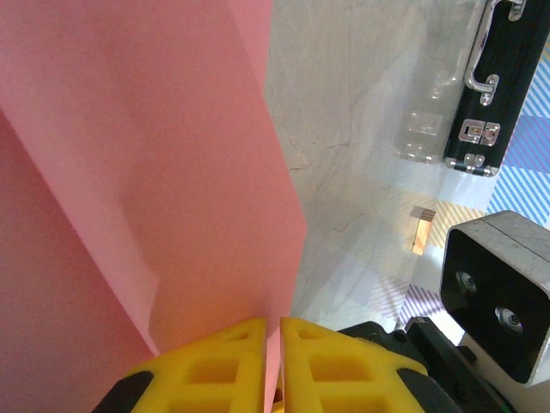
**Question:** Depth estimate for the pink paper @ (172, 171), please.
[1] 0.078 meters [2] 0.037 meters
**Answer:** [1]

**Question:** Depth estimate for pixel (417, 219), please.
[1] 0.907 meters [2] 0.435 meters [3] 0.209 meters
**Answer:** [2]

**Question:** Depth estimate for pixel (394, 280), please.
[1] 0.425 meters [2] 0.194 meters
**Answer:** [1]

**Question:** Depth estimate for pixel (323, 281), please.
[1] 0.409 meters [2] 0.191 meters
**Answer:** [2]

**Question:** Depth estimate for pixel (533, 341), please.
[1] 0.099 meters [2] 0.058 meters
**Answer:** [1]

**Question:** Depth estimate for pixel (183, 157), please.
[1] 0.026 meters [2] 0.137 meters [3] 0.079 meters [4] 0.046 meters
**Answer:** [3]

